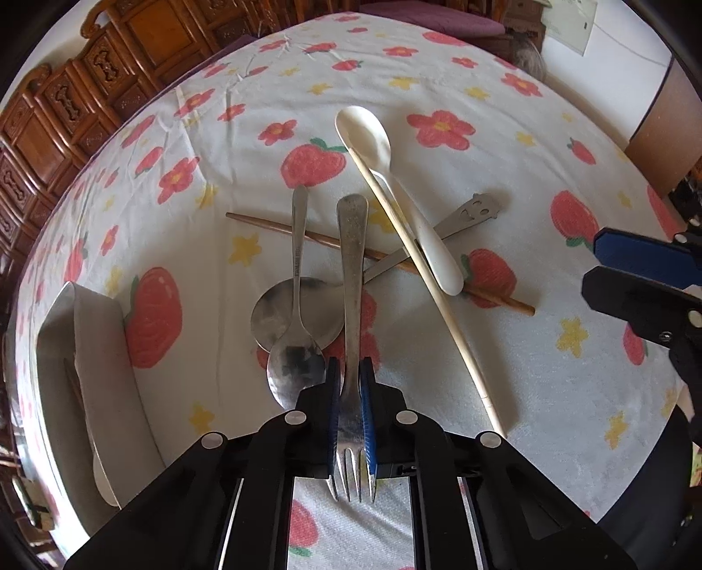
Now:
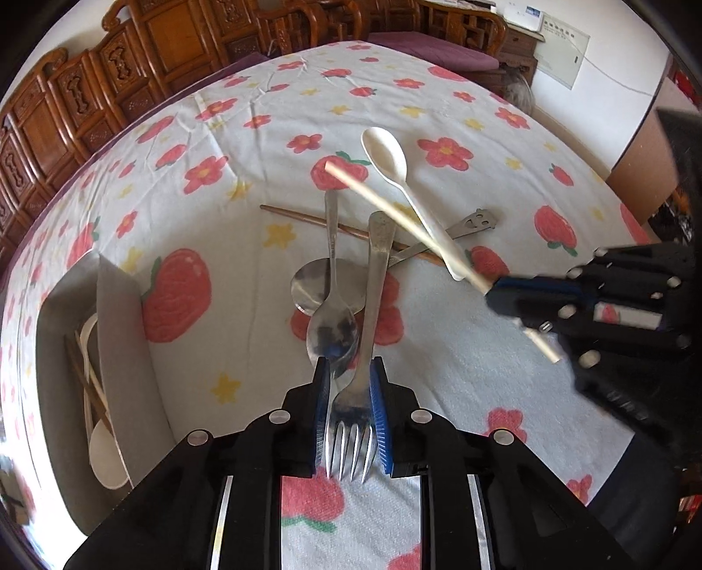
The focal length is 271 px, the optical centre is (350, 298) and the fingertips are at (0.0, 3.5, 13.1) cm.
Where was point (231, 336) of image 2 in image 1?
[202, 365]
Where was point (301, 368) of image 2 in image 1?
[267, 402]
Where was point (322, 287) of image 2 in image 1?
[287, 310]
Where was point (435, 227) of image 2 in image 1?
[421, 224]
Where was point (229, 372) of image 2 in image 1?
[203, 403]
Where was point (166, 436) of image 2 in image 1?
[154, 460]
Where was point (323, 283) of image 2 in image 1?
[288, 306]
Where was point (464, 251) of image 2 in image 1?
[460, 257]
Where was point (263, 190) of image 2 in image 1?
[230, 194]
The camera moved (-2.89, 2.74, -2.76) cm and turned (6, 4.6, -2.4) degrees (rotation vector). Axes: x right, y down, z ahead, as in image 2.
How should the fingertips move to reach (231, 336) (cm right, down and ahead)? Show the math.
In image 1: (202, 365)
Lens distortion: too large to triangulate
Estimated depth ≈ 16.0 cm
Right of the camera ≈ -7.6 cm
Down from the camera ≈ 2.5 cm
From the fingertips = (right, down, depth) - fingertips = (-7.6, 2.5, 16.0) - (0.0, 3.5, 13.1) = (-7.6, -1.0, 2.9) cm
Between the fingers? no
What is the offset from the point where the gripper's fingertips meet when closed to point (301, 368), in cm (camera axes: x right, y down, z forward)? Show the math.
In image 1: (267, 402)
Lens distortion: too large to triangulate
Estimated depth ≈ 15.1 cm
Right of the camera ≈ -2.9 cm
Down from the camera ≈ 4.0 cm
From the fingertips = (right, down, depth) - fingertips = (-2.9, 4.0, 15.1) - (0.0, 3.5, 13.1) = (-2.9, 0.5, 2.0) cm
Between the fingers? no
